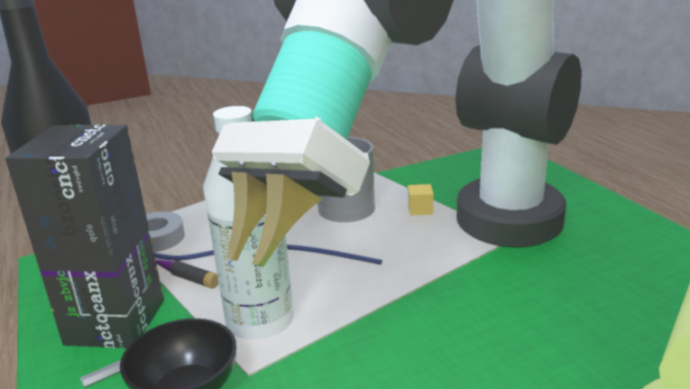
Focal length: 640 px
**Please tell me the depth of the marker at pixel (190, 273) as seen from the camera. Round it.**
66 centimeters

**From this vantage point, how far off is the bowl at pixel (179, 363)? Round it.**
55 centimeters

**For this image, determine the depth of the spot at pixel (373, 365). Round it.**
54 centimeters

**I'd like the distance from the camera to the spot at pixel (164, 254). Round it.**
71 centimeters

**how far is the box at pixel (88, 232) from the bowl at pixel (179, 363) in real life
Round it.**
13 centimeters

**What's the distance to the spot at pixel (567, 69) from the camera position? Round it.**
63 centimeters

